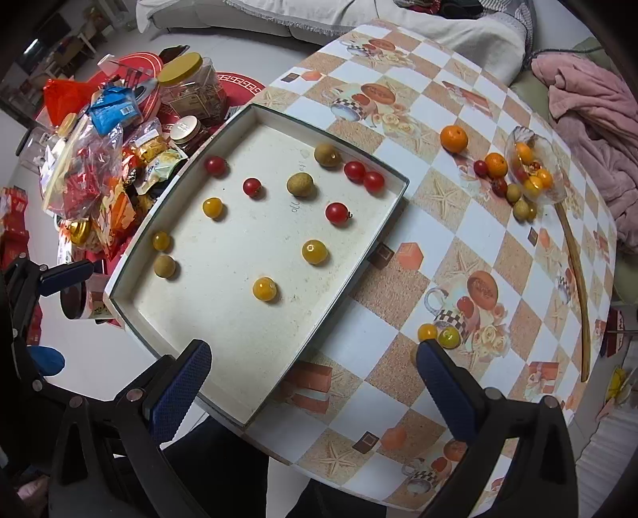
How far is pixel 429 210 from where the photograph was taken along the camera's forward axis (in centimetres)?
25.1

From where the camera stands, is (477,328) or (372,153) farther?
(372,153)

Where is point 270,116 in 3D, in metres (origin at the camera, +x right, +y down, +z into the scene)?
(-0.051, -0.186, 0.246)

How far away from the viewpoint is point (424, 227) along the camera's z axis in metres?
0.248

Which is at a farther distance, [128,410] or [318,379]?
[318,379]

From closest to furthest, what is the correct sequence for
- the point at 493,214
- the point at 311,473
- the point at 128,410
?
the point at 128,410 → the point at 311,473 → the point at 493,214

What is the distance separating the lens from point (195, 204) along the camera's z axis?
254mm

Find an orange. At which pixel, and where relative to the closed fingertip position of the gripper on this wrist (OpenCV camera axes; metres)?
(453, 138), offset (0.175, -0.203, 0.107)

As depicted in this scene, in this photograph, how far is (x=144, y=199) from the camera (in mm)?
396

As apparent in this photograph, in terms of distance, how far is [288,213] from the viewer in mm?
249

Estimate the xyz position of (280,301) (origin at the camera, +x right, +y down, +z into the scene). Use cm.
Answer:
(-3.1, 2.8, 23.7)

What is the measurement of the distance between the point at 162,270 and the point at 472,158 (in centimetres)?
41.2

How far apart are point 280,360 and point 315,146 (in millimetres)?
235

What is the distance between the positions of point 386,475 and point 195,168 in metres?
0.422

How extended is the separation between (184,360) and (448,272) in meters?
0.257

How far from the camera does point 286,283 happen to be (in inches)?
9.40

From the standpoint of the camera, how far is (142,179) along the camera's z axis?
0.396m

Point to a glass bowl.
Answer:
(554, 187)

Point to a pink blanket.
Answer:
[590,132]

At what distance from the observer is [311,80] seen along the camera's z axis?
0.282m

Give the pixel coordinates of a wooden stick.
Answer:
[578,279]
